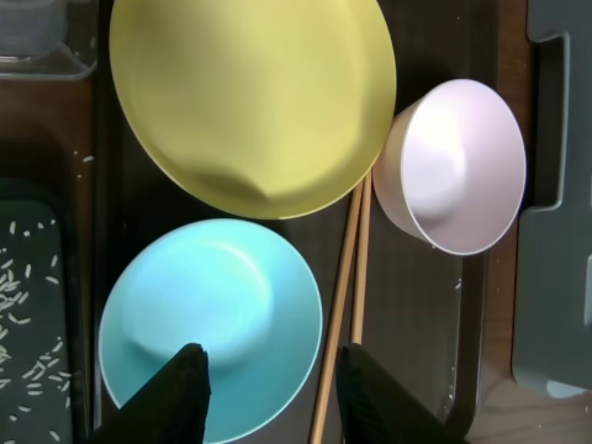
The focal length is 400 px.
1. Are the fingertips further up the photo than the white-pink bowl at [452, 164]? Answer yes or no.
No
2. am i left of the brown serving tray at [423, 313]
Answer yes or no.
Yes
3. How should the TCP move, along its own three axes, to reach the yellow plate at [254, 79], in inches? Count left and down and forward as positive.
[0.4, -1.6, 7.9]
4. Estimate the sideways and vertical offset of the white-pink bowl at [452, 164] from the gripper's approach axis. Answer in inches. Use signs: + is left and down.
[-5.8, 1.1]
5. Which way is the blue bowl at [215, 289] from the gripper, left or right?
left
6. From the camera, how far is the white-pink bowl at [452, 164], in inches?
12.6
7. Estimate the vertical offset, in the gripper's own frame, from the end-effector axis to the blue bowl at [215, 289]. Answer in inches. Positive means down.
2.9
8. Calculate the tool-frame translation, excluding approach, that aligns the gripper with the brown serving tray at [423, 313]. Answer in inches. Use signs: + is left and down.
[-4.9, 5.4]
